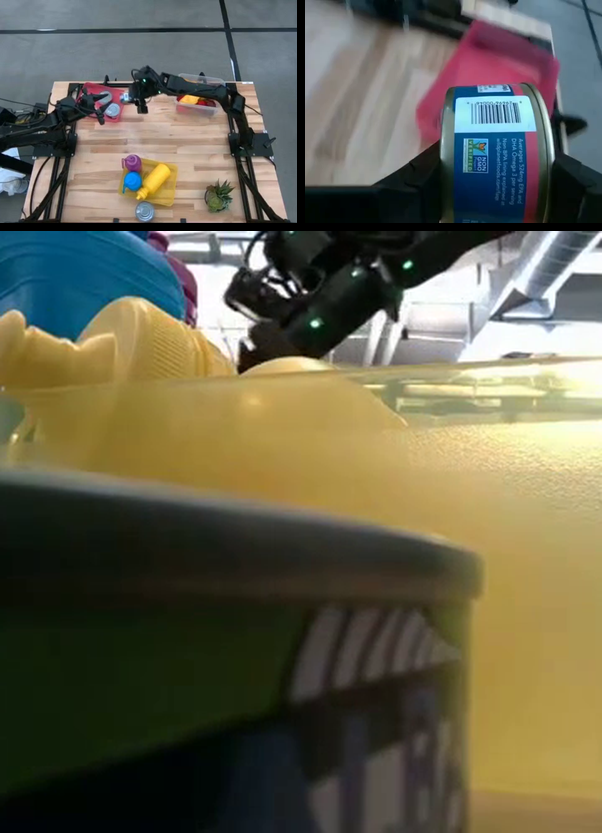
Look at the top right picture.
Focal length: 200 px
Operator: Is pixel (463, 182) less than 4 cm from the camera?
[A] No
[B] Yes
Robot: A
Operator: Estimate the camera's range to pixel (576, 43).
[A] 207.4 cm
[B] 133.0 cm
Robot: A
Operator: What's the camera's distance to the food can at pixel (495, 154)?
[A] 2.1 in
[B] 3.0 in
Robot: B
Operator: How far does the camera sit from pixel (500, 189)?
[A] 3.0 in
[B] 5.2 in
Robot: A
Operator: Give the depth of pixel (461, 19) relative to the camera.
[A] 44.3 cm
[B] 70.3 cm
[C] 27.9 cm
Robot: A
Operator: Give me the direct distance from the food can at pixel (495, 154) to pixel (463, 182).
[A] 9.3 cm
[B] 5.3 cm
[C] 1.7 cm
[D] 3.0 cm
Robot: C
